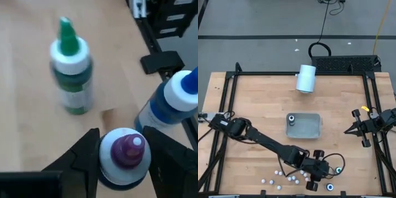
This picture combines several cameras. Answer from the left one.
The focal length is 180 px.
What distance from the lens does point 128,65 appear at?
0.239 m

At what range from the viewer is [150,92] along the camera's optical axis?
0.223 metres

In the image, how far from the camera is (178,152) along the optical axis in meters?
0.071

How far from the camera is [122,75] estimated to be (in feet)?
0.759

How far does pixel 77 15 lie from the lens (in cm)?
27.5

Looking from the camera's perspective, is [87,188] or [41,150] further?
[41,150]

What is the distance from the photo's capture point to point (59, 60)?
0.121 metres

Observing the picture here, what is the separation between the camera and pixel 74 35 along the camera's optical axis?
11.2cm

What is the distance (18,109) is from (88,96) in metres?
0.088

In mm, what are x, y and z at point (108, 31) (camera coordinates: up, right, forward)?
(99, 13, 263)

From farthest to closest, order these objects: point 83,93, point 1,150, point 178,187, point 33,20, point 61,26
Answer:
point 33,20
point 1,150
point 83,93
point 61,26
point 178,187

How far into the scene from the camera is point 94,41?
254mm

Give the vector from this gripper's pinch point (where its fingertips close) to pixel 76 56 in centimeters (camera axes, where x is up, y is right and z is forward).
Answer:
(4.9, -2.8, 1.4)

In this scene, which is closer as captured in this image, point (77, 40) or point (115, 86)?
point (77, 40)

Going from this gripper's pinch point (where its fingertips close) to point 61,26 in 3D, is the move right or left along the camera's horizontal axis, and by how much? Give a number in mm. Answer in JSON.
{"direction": "left", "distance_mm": 35}

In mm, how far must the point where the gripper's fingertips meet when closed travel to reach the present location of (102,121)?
94

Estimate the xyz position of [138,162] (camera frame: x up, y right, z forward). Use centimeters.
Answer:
(-2.8, 1.8, 7.8)

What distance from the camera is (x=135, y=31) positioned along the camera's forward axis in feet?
0.871

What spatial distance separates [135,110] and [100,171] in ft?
0.431

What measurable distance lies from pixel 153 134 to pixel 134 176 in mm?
25

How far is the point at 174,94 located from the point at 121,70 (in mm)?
122

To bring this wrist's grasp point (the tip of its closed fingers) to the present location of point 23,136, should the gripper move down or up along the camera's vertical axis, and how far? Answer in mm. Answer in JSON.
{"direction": "down", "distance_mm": 20}

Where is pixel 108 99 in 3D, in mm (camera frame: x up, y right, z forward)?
(0, 12, 215)

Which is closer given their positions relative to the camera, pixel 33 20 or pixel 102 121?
pixel 102 121

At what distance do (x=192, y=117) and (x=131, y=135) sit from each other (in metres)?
0.163

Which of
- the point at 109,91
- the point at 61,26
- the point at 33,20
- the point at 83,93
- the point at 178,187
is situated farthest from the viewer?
the point at 33,20

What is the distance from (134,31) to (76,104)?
157mm
